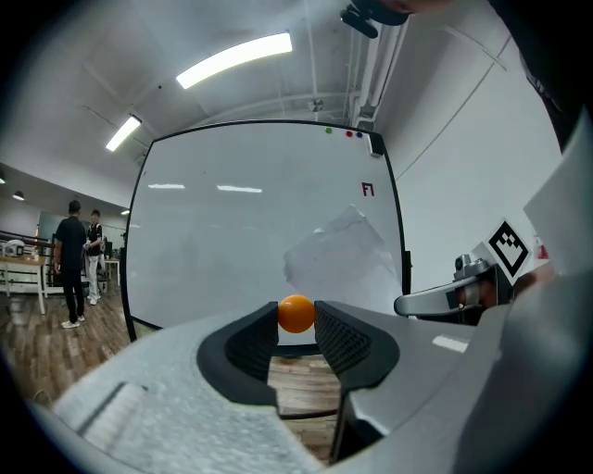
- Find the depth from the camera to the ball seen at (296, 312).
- 9.8cm
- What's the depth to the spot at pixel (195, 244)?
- 42.6cm
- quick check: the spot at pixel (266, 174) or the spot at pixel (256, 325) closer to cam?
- The spot at pixel (256, 325)
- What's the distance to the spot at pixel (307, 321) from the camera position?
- 9.7cm
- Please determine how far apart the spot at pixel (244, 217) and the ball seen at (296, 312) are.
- 41.2cm
